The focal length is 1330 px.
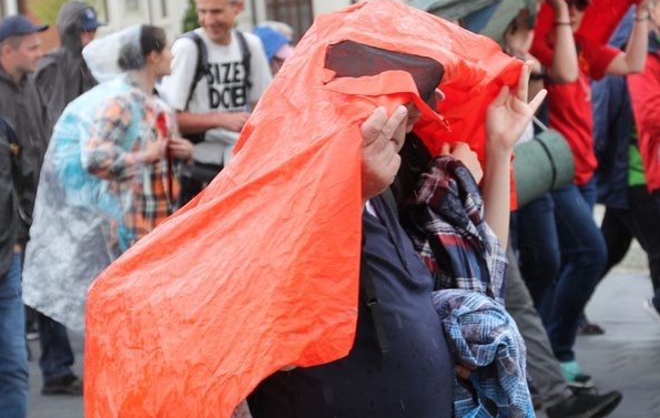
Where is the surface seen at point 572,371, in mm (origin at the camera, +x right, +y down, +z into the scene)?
(1218, 818, 6658)

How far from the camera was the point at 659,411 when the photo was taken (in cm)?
632

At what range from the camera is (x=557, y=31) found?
6336 mm

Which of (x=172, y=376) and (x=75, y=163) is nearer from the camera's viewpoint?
(x=172, y=376)

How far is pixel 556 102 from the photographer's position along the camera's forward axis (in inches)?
263

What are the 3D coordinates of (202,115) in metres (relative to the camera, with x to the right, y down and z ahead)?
(-0.70, -0.51, 7.28)

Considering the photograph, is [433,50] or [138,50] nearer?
[433,50]

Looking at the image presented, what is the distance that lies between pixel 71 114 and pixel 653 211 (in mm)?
3542

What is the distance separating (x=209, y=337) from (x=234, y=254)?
0.52 feet

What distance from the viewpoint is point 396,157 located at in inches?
99.2

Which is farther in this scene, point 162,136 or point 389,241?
point 162,136

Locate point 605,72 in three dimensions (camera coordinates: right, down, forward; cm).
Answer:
(147, -73, 705)

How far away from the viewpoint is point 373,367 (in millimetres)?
2584

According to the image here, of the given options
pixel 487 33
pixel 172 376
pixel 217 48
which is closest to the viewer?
pixel 172 376

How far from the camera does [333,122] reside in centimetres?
245

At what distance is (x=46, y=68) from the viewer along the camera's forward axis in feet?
28.3

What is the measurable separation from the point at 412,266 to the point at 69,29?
6.06m

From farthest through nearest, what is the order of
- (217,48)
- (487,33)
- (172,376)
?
(217,48) → (487,33) → (172,376)

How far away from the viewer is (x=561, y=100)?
21.9 ft

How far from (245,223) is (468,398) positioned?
0.67 m

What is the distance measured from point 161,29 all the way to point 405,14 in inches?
167

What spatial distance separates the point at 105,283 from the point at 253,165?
37cm

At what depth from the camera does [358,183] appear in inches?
94.6
